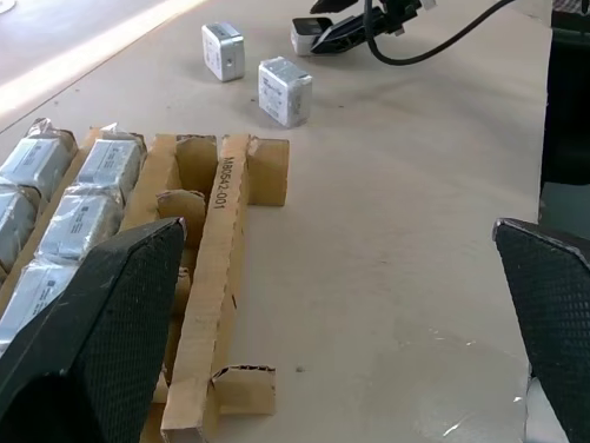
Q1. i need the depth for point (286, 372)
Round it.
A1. 23 cm

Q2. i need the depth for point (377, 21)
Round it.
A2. 39 cm

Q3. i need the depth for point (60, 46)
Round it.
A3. 43 cm

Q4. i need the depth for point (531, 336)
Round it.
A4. 9 cm

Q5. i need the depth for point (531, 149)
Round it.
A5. 36 cm

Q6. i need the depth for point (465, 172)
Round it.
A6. 34 cm

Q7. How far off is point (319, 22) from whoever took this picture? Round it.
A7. 43 cm

